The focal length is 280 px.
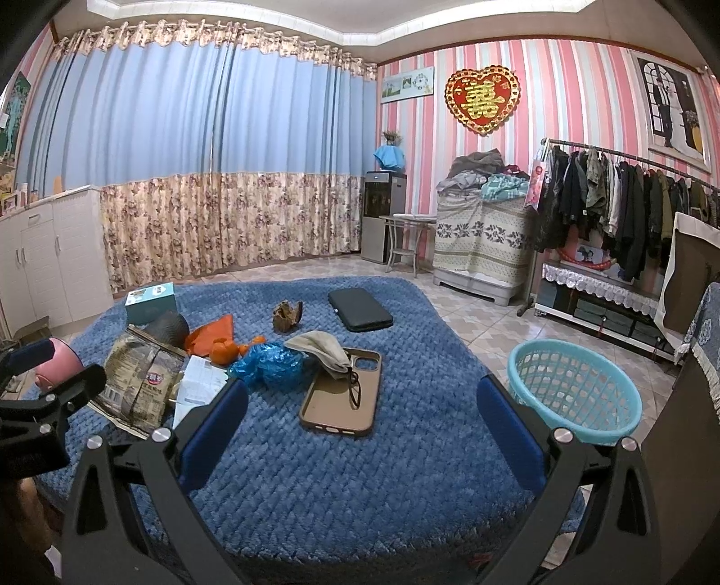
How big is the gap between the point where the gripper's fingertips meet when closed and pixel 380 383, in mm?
211

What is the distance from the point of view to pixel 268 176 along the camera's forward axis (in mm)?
2442

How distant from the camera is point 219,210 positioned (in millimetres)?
2231

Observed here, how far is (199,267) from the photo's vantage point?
2.222 meters

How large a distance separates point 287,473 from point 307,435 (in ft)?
0.163

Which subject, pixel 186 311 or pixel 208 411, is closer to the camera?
pixel 208 411

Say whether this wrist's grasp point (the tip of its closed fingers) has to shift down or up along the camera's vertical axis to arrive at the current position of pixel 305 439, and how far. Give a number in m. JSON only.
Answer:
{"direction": "down", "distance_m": 0.103}

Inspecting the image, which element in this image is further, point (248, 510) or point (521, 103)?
point (521, 103)

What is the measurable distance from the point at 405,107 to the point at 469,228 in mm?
1829

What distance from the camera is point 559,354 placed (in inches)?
16.11

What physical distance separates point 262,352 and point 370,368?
14.3 cm

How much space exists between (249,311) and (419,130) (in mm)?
2992

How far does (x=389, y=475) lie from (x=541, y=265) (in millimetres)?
2239

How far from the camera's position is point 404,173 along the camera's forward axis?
294.0 centimetres

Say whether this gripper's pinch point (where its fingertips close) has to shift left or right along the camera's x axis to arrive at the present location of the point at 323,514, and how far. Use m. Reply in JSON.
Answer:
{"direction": "left", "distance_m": 0.030}

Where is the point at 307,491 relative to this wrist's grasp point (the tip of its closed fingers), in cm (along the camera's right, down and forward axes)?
(-4.5, 12.6, 5.5)

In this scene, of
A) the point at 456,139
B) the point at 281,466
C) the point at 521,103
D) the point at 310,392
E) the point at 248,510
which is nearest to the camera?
the point at 248,510

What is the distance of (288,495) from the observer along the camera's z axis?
0.582ft

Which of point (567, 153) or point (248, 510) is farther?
point (567, 153)

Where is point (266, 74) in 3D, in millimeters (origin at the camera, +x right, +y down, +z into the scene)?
(-948, -2212, 1988)

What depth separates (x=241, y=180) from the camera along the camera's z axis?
2.282 metres

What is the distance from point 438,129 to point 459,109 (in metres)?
0.334

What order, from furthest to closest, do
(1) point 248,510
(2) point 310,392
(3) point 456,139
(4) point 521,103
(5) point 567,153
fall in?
(3) point 456,139
(4) point 521,103
(5) point 567,153
(2) point 310,392
(1) point 248,510

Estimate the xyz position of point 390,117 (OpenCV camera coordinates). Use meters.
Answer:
(0.359, -2.172, 2.879)

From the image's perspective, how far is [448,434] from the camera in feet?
0.819

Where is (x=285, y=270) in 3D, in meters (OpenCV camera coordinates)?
(-0.740, -0.244, 2.631)

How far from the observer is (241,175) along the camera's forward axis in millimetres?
2261
